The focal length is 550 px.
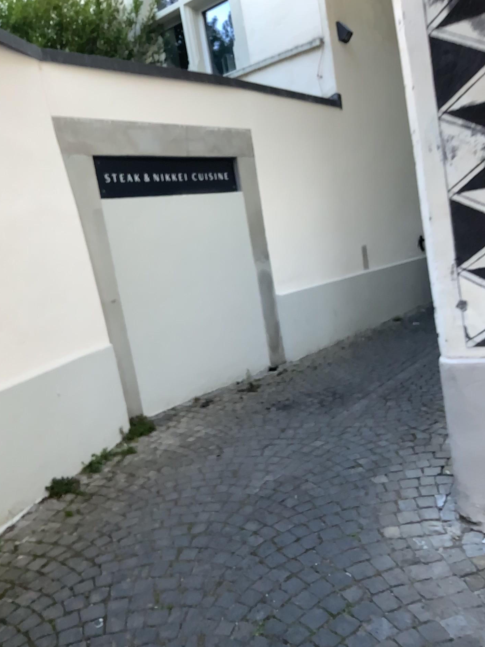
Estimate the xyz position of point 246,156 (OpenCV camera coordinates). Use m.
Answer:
(0.04, -1.48, 4.87)

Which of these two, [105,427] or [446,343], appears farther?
[105,427]

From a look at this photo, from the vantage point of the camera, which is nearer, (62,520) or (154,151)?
(62,520)

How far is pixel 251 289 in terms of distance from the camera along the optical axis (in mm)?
4912

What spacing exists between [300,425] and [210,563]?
1479 millimetres

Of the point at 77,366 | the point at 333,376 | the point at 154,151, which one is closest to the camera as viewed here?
the point at 77,366

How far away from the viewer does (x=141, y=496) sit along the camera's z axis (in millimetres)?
2759

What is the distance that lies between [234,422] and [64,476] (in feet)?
3.75

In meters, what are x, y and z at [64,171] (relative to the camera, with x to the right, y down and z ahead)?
(-1.12, -0.96, 3.48)

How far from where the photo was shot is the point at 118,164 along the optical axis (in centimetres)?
390

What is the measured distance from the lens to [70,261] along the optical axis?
3.39 m

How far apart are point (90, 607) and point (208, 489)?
0.87 meters

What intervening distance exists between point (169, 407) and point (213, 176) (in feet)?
6.41

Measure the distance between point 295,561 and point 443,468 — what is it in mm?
919

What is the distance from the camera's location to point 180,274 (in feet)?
14.1

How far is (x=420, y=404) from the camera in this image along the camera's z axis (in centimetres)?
353

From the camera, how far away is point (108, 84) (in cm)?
382

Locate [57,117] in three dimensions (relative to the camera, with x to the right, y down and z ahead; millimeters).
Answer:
(-1169, -1297, 3467)

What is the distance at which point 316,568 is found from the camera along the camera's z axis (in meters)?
2.01

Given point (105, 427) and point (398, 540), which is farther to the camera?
point (105, 427)

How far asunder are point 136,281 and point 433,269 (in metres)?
2.45

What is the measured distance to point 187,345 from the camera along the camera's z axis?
434 centimetres

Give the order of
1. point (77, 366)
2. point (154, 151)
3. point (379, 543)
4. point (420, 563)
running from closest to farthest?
point (420, 563), point (379, 543), point (77, 366), point (154, 151)
